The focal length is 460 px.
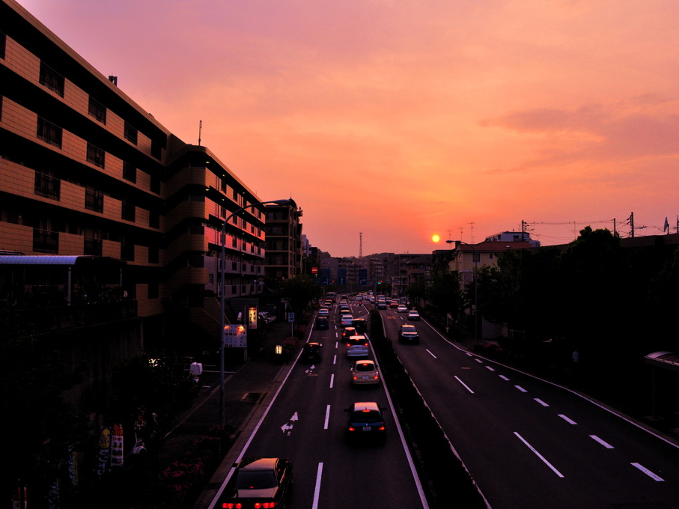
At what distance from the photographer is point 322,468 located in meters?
17.9

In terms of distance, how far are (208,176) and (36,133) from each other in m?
19.0

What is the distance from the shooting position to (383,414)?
25.3 metres

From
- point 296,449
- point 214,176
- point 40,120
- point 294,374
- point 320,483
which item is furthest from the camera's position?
point 214,176

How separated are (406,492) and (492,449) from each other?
571 cm

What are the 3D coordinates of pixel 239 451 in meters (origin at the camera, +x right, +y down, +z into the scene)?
(-4.38, 8.64, 20.28)

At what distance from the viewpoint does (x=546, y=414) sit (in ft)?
80.3

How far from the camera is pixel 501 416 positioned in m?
24.3

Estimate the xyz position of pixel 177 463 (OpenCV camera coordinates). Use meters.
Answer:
(-5.68, 7.33, 16.31)

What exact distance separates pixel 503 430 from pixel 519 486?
6.35 m

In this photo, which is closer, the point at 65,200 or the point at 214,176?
the point at 65,200

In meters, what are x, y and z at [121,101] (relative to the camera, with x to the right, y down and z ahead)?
(-16.13, -11.35, 34.68)

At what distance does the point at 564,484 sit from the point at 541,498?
1597 millimetres

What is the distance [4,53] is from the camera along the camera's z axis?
73.2 ft

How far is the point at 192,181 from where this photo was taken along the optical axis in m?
42.1

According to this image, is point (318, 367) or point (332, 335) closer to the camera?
point (318, 367)

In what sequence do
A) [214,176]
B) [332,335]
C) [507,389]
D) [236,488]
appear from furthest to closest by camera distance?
[332,335]
[214,176]
[507,389]
[236,488]

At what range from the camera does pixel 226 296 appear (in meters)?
50.8

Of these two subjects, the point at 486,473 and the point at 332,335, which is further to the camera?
the point at 332,335

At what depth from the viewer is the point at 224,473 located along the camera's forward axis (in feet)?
58.8

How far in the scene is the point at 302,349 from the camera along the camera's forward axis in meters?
50.2

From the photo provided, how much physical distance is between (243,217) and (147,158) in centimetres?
2560

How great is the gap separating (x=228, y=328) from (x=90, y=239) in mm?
11275
